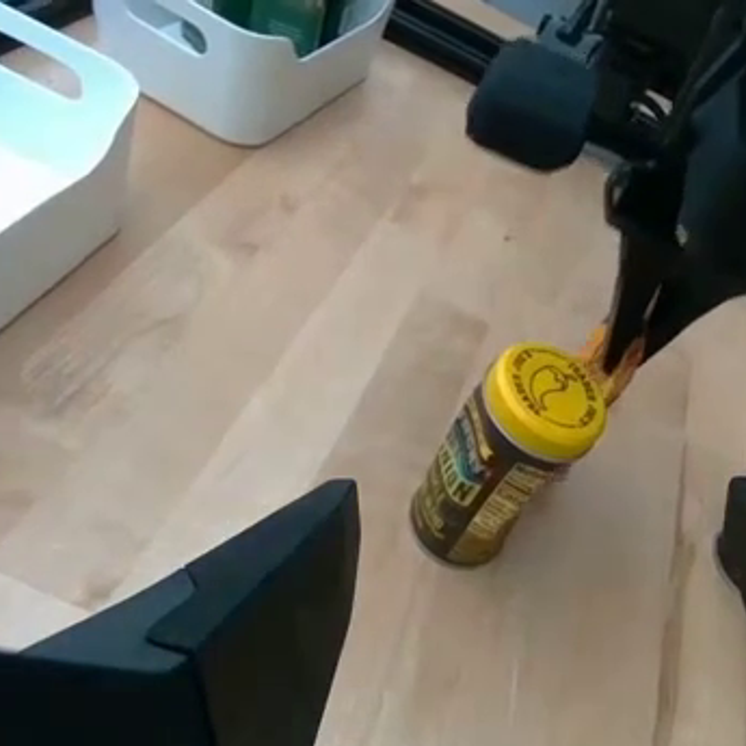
<question>how far forward along the gripper's pointing direction is the yellow-lidded jar at (530, 420) relative to the finger tips
[centimeters]</question>
<answer>13.8</answer>
